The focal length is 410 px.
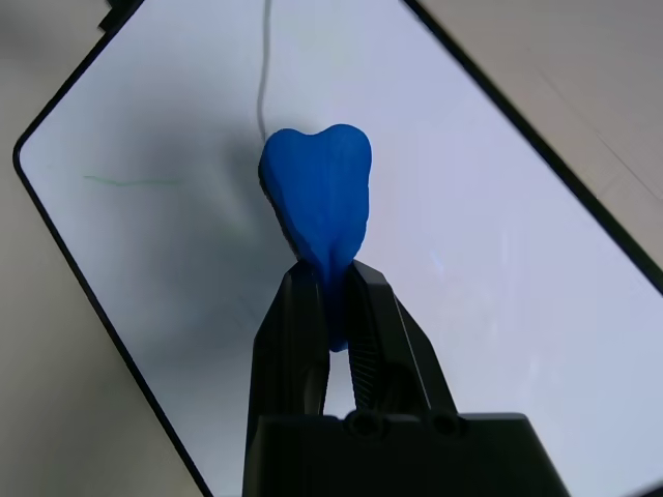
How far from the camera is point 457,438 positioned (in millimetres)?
66

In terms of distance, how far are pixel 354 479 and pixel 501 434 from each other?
0.026m

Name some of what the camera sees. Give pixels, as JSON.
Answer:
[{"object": "green stroke", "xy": [130, 183]}]

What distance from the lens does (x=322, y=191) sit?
126 mm

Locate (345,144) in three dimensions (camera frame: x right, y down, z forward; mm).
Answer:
(6, -33, 130)

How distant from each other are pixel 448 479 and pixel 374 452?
0.011 metres

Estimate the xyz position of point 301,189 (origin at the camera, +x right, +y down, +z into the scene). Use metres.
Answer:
(-0.007, -0.018, 0.126)

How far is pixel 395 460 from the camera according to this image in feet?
0.200

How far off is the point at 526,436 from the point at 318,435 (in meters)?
0.034

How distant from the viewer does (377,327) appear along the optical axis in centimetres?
9.5

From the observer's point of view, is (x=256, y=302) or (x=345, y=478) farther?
(x=256, y=302)

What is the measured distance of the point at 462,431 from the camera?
0.221 ft

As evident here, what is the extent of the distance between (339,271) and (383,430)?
0.063 metres

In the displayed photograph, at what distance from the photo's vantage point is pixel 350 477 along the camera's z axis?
0.191 feet

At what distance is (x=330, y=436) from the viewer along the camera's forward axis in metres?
0.063

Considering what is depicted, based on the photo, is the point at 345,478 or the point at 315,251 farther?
the point at 315,251

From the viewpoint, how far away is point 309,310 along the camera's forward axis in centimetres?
9.8
